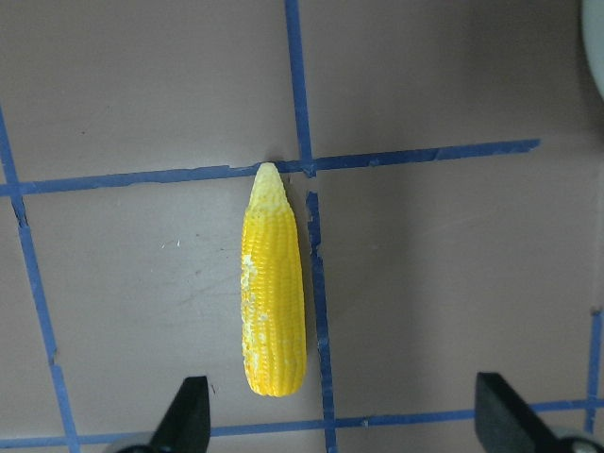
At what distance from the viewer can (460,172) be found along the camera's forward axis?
0.322 meters

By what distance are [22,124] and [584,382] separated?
0.489m

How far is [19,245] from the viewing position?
1.102 feet

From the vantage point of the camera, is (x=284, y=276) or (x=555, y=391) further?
(x=555, y=391)

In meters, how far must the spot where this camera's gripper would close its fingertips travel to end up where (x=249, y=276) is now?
0.138

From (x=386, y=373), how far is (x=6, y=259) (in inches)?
12.48

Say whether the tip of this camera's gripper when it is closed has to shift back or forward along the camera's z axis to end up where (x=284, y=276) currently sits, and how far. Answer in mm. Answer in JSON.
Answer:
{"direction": "forward", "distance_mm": 122}

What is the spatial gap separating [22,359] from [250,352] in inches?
8.26

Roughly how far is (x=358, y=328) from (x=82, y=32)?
11.67 inches

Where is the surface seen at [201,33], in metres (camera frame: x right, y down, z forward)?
(-0.071, -0.131, 0.297)

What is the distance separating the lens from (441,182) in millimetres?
324

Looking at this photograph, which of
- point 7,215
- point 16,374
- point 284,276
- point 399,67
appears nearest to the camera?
point 284,276

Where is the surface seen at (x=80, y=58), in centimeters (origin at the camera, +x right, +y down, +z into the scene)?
(-15.6, -11.6, 30.1)

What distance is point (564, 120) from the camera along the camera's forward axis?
312 mm

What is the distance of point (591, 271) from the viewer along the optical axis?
0.341 metres

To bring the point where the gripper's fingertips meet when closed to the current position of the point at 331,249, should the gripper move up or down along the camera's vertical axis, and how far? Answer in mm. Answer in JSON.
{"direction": "up", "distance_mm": 40}

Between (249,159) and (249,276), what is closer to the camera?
(249,276)

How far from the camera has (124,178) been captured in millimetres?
323

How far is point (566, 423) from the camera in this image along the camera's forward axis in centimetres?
37.8

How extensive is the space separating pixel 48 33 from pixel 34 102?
0.048 m

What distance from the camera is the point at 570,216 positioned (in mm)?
330

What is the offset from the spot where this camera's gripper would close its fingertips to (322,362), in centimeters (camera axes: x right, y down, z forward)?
(0.2, 5.5, 20.2)

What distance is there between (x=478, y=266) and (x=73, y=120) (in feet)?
1.055

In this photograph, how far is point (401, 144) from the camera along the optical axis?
317 millimetres

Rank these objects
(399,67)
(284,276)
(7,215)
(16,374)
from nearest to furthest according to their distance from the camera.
(284,276) < (399,67) < (7,215) < (16,374)

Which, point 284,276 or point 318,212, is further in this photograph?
point 318,212

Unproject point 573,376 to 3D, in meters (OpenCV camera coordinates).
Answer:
(0.225, 0.126, 0.365)
